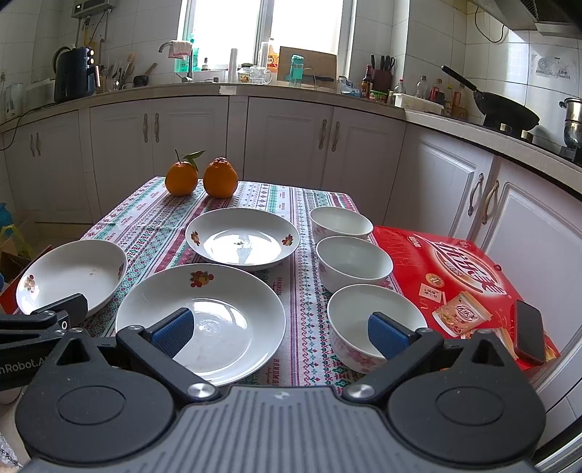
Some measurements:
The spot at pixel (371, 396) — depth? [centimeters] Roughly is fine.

6 centimeters, roughly.

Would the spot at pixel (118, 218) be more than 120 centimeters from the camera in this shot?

nope

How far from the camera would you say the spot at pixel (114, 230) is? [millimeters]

Around 444 millimeters.

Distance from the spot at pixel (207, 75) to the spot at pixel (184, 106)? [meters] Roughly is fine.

Roughly 0.52 meters.

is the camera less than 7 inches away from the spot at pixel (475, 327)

nope

